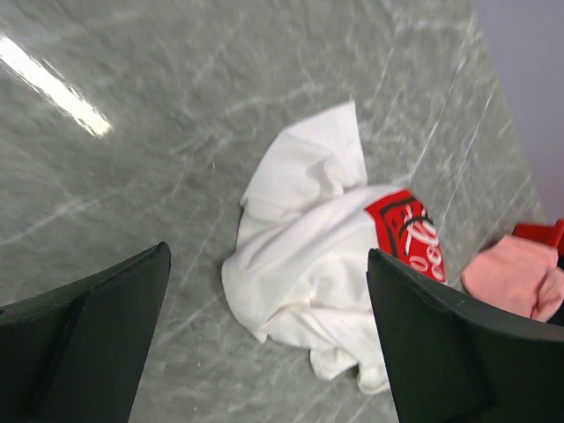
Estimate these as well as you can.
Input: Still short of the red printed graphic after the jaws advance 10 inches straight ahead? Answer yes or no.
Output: no
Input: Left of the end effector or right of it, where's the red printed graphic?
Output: right
